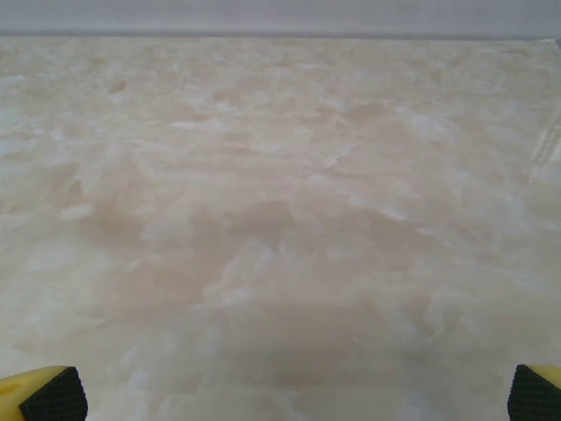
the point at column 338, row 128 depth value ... 30.6cm
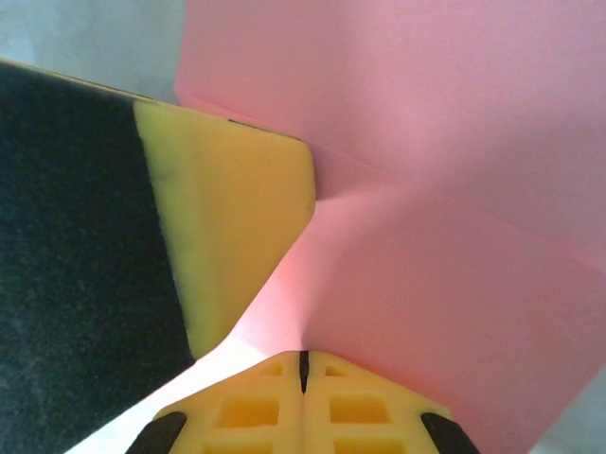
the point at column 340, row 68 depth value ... 7.0cm
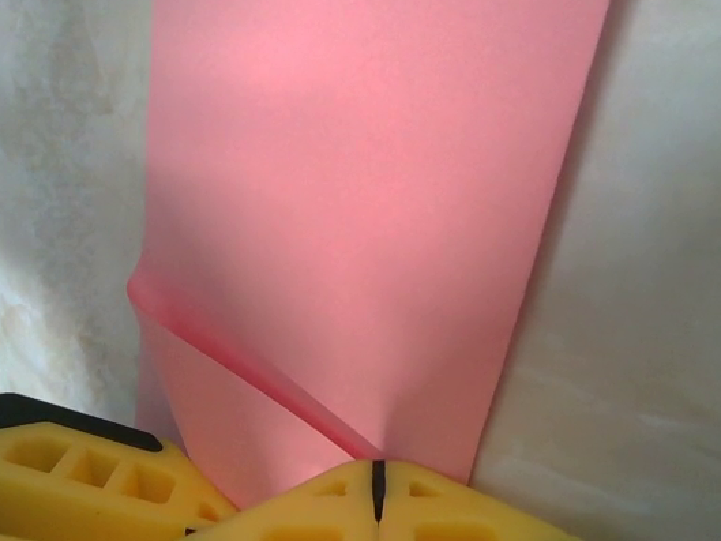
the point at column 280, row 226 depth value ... 10.3cm
